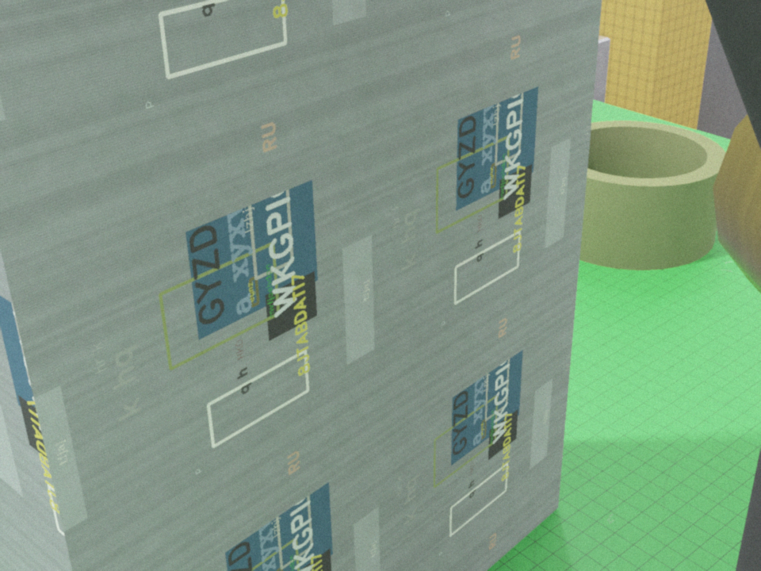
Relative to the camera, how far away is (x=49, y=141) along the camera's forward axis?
0.17m

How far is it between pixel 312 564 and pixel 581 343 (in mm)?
237

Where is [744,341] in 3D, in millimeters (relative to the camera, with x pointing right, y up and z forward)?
(169, -26, 473)

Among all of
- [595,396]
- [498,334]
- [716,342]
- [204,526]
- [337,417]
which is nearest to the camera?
[204,526]

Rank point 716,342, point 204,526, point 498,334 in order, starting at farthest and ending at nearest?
point 716,342 → point 498,334 → point 204,526

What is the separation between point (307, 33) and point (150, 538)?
113mm

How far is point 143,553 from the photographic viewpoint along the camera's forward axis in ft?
0.73

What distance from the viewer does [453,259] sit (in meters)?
0.27

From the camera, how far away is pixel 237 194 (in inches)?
8.17

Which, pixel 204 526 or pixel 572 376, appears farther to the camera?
pixel 572 376

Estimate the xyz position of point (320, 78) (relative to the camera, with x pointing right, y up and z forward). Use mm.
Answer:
(-13, 44, 214)

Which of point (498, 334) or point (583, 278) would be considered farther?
point (583, 278)

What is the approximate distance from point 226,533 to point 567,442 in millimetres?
204

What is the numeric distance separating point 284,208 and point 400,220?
0.133 ft

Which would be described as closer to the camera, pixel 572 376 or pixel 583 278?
pixel 572 376

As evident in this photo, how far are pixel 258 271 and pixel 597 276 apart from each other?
34.2 cm

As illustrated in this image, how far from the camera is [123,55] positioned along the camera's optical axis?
177mm

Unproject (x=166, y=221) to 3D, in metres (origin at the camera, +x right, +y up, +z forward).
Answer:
(-0.041, 0.012, 0.196)

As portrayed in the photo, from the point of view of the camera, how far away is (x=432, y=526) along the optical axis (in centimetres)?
31.1

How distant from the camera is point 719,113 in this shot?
10.060 feet

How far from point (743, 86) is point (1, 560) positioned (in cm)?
19.3

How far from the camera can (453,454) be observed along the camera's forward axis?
1.005 feet

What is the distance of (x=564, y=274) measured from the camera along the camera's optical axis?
1.053 feet
